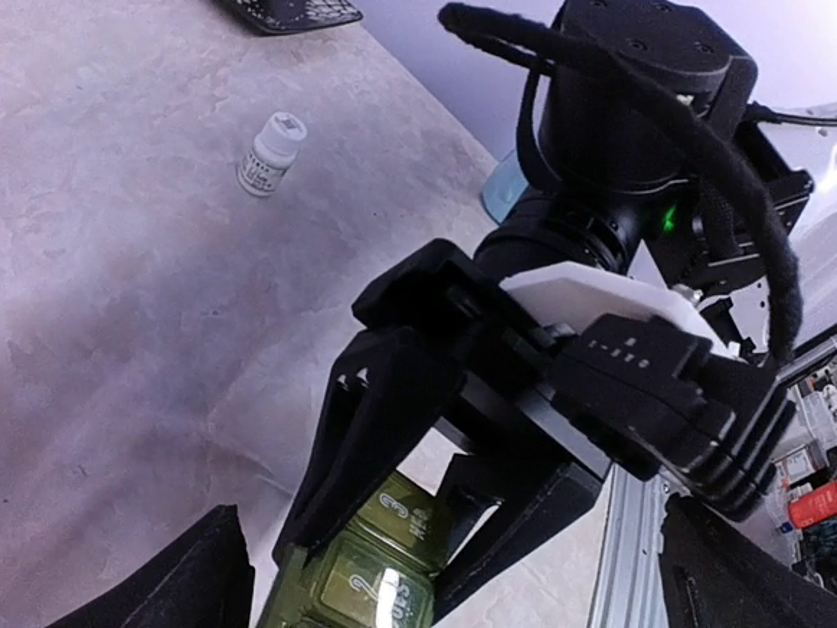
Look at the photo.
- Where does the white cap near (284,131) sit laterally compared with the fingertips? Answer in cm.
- left by 9.7 centimeters
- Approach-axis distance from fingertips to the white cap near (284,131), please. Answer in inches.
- roughly 9.1 inches
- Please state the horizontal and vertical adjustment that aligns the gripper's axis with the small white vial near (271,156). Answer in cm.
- left by 10.7 centimeters, up by 2.9 centimeters
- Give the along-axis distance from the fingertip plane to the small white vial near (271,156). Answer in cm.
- roughly 23.3 centimeters
